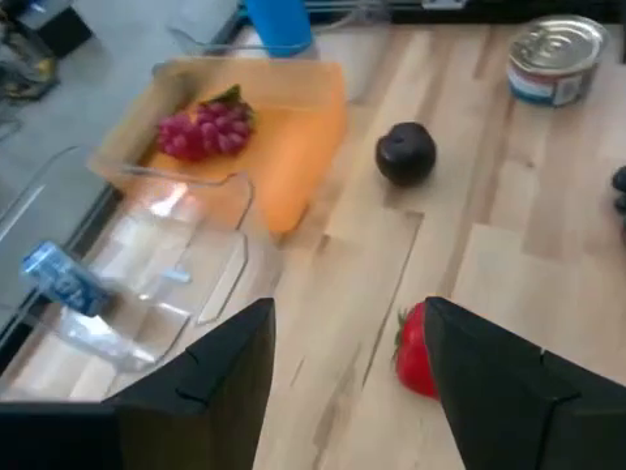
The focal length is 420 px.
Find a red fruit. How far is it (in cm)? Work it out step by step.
Position in the image: (410, 354)
Opposite edges: (406, 314), (418, 392)
Size in the image = √((418 - 406)² + (392 - 314)²) = 79 px
Real size ≈ 5.3 cm
Depth = focal length × real size / size in the image = 420 × 5.3 / 79 = 28.2 cm
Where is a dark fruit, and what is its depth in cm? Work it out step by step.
Position in the image: (404, 152)
Opposite edges: (384, 176), (427, 133)
Size in the image = √((427 - 384)² + (176 - 133)²) = 61 px
Real size ≈ 5.4 cm
Depth = focal length × real size / size in the image = 420 × 5.4 / 61 = 37.2 cm
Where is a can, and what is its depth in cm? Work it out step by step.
Position in the image: (558, 45)
Opposite edges: (512, 43), (594, 73)
Size in the image = √((594 - 512)² + (73 - 43)²) = 87 px
Real size ≈ 8.1 cm
Depth = focal length × real size / size in the image = 420 × 8.1 / 87 = 39.1 cm
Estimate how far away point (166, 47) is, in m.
2.43
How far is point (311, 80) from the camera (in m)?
0.47
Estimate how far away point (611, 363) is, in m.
0.29
